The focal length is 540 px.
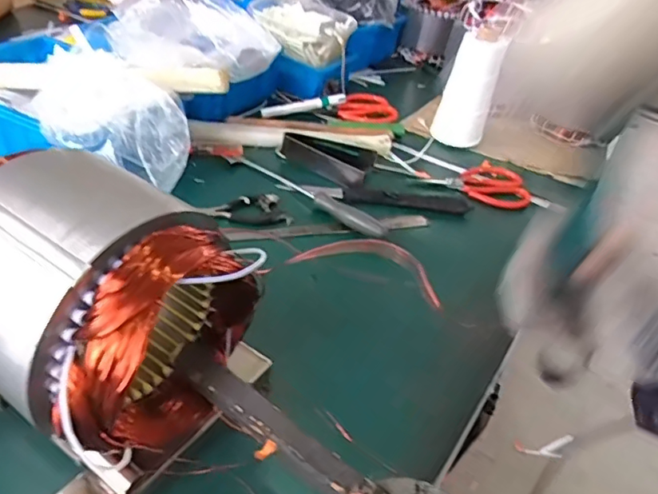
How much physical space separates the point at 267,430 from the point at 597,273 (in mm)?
205

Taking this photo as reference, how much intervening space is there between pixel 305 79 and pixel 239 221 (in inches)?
14.30

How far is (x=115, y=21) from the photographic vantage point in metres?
0.66

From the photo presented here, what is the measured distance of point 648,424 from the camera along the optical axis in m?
0.35

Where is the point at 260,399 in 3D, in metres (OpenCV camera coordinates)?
(-0.044, 0.097, 0.343)

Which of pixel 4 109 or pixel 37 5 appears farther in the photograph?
pixel 37 5

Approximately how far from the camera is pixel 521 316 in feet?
1.03

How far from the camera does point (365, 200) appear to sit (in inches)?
27.25

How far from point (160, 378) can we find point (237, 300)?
75mm

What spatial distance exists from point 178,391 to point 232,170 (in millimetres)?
397

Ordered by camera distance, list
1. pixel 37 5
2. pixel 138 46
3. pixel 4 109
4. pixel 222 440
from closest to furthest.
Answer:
pixel 222 440 → pixel 4 109 → pixel 138 46 → pixel 37 5

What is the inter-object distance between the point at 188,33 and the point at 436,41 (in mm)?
597

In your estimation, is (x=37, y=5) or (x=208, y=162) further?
(x=37, y=5)

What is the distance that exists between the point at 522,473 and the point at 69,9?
131.2 centimetres

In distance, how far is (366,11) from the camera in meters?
0.96

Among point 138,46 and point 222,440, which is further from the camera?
point 138,46

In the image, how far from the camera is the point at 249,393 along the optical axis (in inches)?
13.55

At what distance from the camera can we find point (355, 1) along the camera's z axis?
939 mm

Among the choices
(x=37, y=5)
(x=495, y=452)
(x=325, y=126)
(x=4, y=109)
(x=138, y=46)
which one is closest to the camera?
(x=4, y=109)

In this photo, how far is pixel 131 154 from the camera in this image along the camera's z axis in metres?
0.57

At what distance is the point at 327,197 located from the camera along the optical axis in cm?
65.0

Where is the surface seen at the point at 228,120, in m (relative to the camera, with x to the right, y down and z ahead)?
(-0.143, -0.180, 0.762)

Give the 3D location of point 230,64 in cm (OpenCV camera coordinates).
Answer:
(-12.4, -22.9, 67.1)
